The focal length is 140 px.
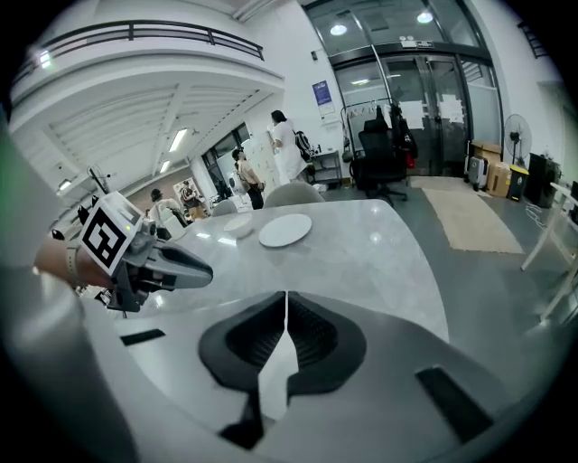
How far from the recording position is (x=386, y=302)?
15.1 cm

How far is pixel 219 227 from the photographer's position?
0.61m

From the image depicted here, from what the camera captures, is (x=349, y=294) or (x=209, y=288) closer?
(x=349, y=294)

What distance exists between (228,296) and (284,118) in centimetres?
252.3

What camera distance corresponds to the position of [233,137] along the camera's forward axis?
3.84 meters

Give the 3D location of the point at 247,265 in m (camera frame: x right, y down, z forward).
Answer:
(-0.098, 0.093, 0.315)

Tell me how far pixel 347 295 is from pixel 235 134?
16.548ft

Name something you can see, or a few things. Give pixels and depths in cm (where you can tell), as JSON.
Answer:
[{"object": "small cream bowl", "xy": [239, 224]}, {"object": "large plate", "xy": [285, 230], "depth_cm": 39.6}]

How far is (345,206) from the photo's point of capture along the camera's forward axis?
41.1cm

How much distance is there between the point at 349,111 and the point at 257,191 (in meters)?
2.33

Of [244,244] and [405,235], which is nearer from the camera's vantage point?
[405,235]

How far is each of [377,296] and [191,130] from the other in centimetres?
406.9

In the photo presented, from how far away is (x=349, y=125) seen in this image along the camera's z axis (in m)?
2.18

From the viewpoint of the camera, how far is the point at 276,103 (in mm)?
2443

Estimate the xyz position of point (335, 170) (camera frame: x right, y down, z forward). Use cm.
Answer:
(100.2, -118.1, 266.8)

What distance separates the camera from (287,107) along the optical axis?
2.40m

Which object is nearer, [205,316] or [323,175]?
[205,316]

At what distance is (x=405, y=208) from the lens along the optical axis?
1443mm
